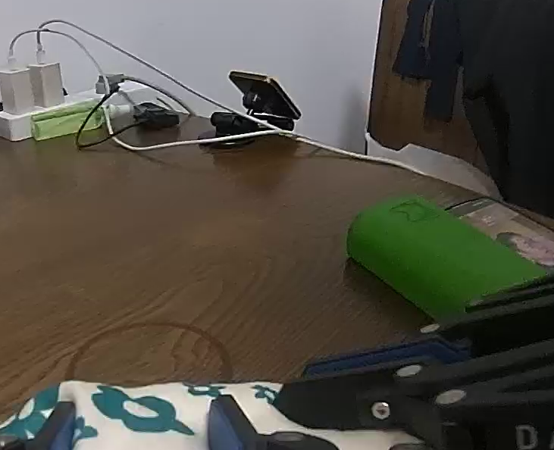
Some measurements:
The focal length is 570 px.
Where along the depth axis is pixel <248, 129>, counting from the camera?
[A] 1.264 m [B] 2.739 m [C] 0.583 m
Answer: [C] 0.583 m
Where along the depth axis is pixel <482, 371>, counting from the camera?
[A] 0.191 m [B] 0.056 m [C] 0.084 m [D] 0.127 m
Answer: [D] 0.127 m
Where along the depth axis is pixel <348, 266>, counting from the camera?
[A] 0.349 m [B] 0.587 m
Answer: [A] 0.349 m
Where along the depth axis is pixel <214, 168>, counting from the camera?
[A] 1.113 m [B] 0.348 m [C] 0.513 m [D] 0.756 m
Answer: [C] 0.513 m
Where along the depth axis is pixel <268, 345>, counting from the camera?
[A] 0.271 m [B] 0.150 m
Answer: [A] 0.271 m
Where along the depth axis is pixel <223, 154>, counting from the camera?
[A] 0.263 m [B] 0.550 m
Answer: [B] 0.550 m
